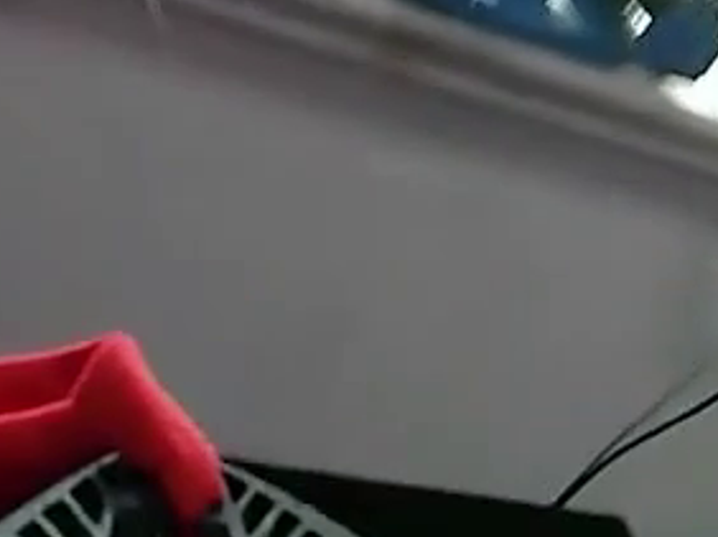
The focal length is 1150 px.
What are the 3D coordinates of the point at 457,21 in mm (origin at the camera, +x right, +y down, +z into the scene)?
(39, -99, 474)

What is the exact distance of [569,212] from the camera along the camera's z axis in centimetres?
56.1

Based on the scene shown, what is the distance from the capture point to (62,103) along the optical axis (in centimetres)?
46.9

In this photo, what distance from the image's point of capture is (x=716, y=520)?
2.479ft

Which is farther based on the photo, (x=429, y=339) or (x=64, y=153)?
(x=429, y=339)

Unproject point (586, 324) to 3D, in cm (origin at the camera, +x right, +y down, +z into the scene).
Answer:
(11.7, 2.9, 61.4)

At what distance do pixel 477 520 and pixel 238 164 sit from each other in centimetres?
33.2

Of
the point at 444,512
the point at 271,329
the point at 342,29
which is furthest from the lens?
the point at 444,512

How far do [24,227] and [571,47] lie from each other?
0.813 ft

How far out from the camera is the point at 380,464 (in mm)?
658

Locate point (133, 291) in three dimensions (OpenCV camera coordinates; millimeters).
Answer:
(-107, 11, 541)

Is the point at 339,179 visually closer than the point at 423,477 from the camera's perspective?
Yes

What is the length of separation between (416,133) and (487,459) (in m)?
0.236

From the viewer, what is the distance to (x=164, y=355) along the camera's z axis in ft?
1.872

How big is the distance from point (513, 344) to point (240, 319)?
14.6cm

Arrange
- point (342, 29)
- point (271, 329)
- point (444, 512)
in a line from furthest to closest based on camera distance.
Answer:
point (444, 512) → point (271, 329) → point (342, 29)

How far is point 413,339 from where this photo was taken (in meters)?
0.599

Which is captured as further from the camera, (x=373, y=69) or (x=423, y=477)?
(x=423, y=477)

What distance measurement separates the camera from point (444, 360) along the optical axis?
2.010 ft

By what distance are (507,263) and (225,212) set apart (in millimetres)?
144

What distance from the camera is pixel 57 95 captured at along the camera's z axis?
466 millimetres

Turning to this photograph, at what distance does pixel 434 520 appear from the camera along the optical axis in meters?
0.718

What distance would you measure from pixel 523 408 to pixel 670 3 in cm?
24.9
